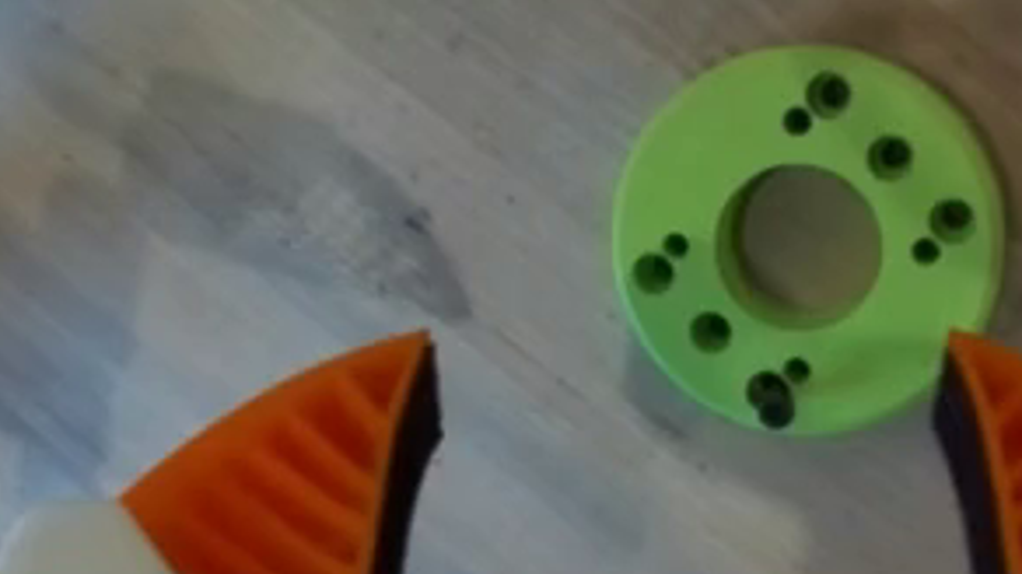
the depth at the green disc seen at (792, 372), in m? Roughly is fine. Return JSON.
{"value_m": 0.30}
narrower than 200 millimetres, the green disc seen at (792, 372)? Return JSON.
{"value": true}
